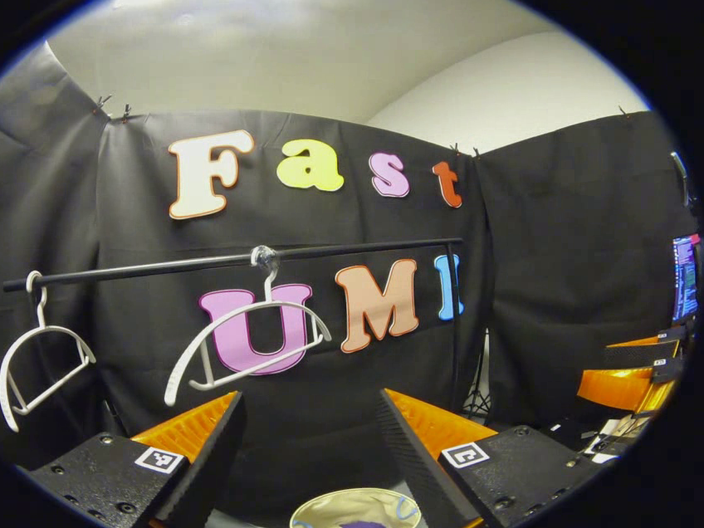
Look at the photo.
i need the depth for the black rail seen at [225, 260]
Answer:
313 millimeters
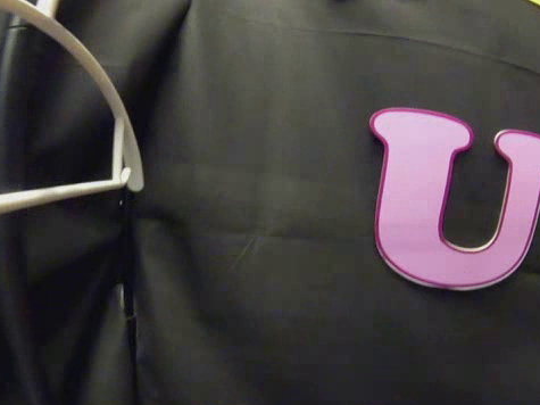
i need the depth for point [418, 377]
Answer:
520 millimeters
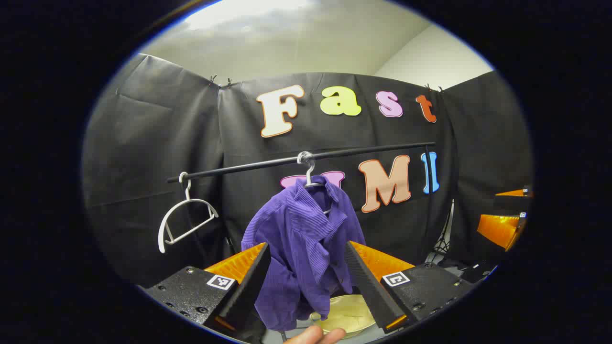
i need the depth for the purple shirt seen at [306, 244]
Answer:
253 millimeters
